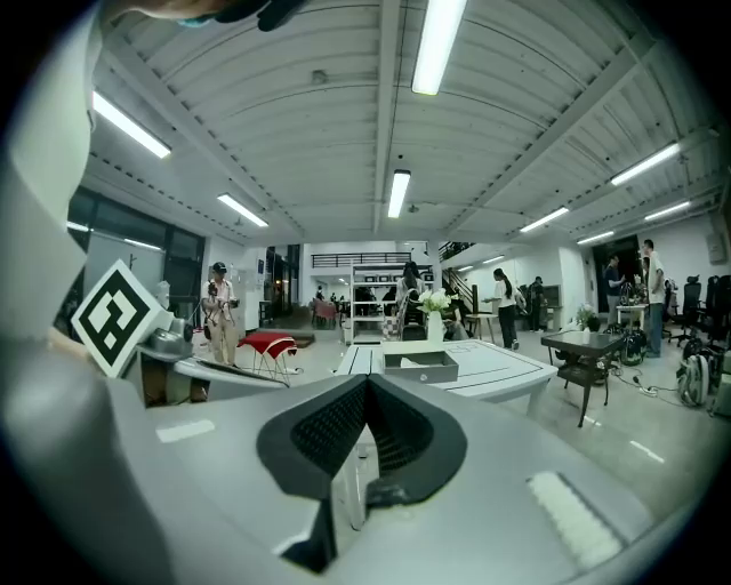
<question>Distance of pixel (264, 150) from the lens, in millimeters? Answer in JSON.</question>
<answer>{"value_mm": 1606}</answer>
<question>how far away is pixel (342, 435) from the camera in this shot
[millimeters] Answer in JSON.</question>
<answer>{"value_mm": 78}</answer>
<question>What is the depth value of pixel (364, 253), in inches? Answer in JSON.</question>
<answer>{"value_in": 167.0}</answer>
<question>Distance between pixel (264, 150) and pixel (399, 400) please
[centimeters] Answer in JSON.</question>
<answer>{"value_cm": 269.0}</answer>
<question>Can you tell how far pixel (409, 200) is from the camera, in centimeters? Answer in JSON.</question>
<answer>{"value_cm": 298.4}</answer>
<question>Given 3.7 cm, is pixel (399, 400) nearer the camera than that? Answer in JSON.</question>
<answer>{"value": false}</answer>
